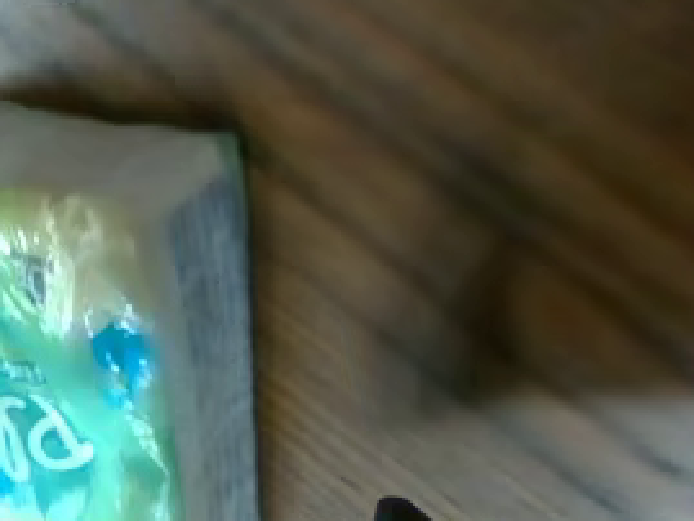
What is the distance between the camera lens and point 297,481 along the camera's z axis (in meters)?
0.12

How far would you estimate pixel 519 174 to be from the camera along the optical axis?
88mm

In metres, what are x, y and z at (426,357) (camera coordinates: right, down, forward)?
(0.009, 0.011, 0.102)

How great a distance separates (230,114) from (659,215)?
4.5cm

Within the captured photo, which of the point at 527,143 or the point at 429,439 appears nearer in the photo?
the point at 527,143

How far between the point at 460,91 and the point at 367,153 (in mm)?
12

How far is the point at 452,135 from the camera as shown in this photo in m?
0.09

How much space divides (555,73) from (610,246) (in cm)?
1.8

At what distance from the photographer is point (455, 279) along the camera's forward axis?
0.315 feet

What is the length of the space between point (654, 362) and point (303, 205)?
0.130 feet

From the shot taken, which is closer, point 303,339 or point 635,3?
point 635,3

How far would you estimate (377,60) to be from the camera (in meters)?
0.09

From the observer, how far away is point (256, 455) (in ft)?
0.39

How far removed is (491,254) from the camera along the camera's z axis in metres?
0.09

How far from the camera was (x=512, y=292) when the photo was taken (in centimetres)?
9.4

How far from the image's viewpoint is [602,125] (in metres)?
0.08

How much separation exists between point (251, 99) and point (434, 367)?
38 mm

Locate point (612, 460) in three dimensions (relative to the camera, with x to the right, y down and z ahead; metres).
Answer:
(0.028, 0.022, 0.099)

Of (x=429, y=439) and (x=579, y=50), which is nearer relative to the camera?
(x=579, y=50)

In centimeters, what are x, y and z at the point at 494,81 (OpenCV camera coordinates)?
(1.4, -1.7, 8.5)
